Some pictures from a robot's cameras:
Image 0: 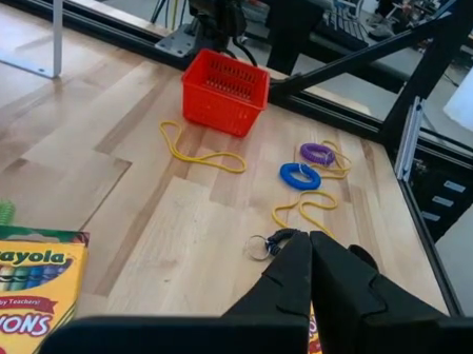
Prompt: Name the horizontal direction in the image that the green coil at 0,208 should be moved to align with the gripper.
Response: right

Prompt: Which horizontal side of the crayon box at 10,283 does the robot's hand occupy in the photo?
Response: right

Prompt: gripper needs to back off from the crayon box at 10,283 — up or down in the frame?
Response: up

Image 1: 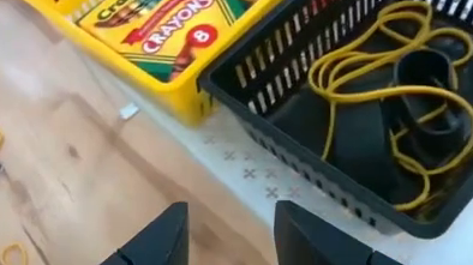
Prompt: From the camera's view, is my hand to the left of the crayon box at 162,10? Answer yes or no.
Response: no

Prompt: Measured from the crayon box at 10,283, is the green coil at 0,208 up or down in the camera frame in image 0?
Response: up

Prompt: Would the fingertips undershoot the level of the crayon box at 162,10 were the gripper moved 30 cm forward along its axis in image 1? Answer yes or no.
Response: no

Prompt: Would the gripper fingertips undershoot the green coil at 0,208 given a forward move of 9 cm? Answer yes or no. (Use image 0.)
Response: yes

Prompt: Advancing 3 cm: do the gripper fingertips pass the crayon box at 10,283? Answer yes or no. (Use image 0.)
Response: no

